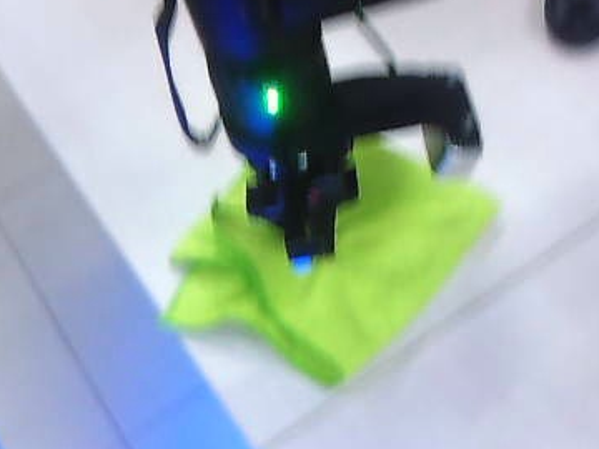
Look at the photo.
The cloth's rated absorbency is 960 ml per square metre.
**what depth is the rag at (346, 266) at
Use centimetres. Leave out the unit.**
45.5

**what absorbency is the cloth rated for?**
The cloth is rated for 960 ml per square metre.

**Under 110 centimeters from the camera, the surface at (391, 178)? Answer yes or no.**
yes

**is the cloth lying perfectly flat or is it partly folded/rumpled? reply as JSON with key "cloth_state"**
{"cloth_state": "partly folded/rumpled"}

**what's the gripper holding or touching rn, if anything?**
The gripper's tip is at the yellow-green cloth and looks to be touching it, though the blur hides whether it's gripped.

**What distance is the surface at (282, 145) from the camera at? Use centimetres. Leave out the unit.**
37.4

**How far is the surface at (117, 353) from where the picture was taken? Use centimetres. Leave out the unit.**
132.0

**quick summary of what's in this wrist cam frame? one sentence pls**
A blurry view of a black robot gripper over a bright yellow-green cloth lying on a light tiled surface.

